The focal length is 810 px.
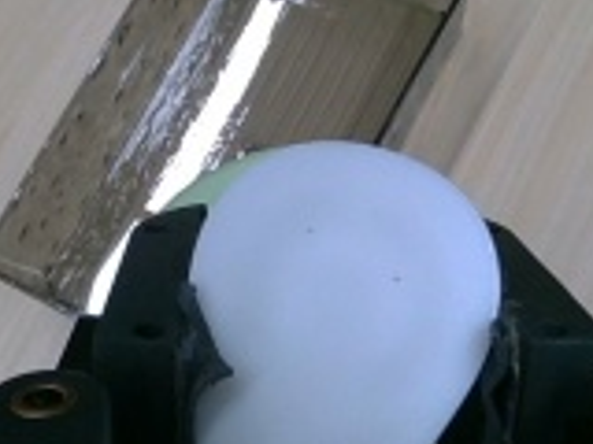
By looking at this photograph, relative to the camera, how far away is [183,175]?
479 millimetres

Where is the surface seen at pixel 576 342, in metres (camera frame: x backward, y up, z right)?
(-0.080, -0.012, 0.027)

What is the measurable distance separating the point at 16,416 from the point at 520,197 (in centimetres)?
41.7

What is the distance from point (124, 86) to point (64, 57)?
0.252 ft

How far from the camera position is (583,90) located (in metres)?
0.467

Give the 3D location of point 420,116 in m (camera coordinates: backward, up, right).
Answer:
(-0.473, 0.061, 0.071)

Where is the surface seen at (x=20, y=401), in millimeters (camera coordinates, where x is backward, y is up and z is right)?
(-71, -16, -25)

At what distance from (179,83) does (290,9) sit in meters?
0.082

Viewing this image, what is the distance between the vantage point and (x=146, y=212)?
0.477 m

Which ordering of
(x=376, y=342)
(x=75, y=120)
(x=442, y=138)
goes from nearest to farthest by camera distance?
(x=376, y=342) → (x=75, y=120) → (x=442, y=138)

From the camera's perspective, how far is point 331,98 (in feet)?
1.578

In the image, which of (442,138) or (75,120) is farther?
(442,138)

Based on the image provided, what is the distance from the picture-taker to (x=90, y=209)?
0.476 meters

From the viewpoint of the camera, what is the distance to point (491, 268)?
9.2 centimetres

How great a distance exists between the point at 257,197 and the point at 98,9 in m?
0.450

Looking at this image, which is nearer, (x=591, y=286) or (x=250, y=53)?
(x=591, y=286)

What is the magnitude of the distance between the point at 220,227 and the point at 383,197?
0.78 inches

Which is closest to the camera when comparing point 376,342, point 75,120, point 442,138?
point 376,342

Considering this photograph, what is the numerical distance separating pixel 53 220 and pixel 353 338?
15.22 inches

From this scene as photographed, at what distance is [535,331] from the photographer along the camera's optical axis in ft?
0.268

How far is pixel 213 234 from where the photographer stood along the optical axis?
9.6 cm

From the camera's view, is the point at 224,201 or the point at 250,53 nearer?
the point at 224,201

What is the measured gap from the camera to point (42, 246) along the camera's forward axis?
17.60 inches
